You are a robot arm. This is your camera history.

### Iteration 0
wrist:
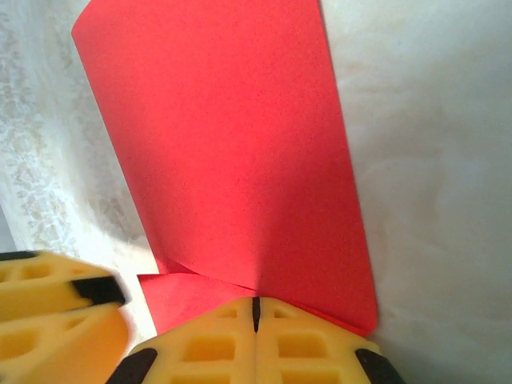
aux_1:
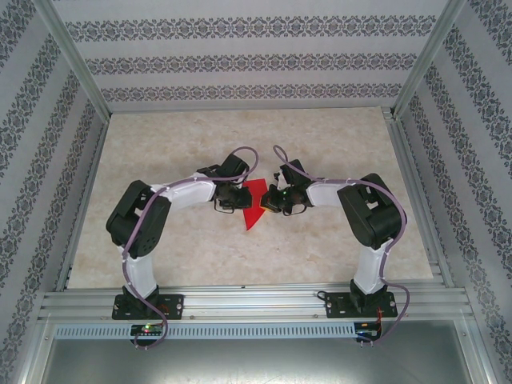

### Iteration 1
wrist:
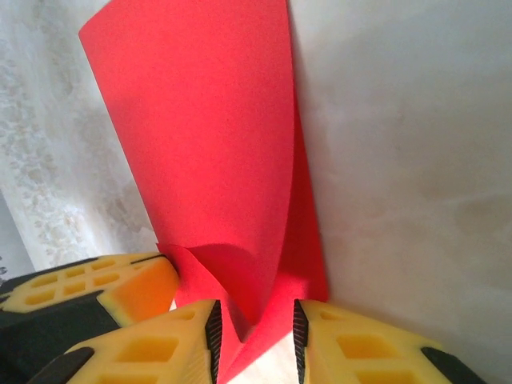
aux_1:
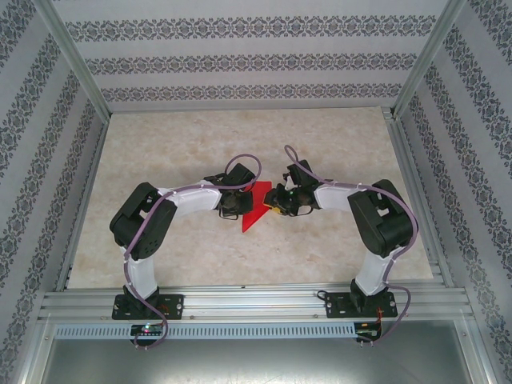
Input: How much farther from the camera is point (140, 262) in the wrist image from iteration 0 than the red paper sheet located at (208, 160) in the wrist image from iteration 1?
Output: 1.8 inches
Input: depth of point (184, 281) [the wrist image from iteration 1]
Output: roughly 5.9 inches
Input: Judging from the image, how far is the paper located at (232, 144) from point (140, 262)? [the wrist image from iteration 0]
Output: roughly 3.9 inches
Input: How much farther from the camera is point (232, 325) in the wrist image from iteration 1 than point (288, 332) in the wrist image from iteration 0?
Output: 2.3 inches
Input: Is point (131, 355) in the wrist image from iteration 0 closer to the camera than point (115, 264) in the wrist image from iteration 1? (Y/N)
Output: Y
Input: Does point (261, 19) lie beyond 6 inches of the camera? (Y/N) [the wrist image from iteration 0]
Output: N
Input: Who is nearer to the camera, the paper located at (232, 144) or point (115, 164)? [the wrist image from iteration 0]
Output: the paper located at (232, 144)
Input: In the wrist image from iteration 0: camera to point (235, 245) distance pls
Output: roughly 3.7 inches
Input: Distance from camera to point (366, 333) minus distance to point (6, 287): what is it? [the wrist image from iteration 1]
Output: roughly -2.6 inches
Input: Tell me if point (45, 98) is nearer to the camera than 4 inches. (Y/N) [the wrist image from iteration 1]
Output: N
